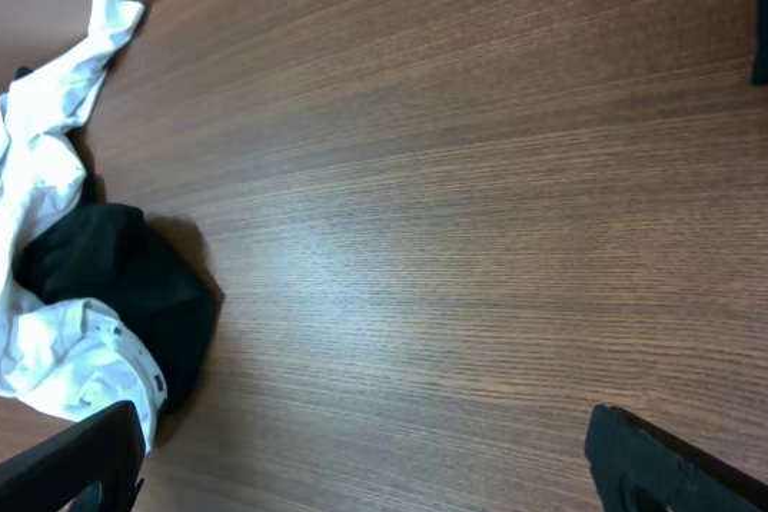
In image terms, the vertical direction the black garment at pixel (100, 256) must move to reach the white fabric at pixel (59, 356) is down.
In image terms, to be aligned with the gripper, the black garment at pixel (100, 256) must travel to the right.
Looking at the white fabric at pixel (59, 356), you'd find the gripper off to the right in this shot.
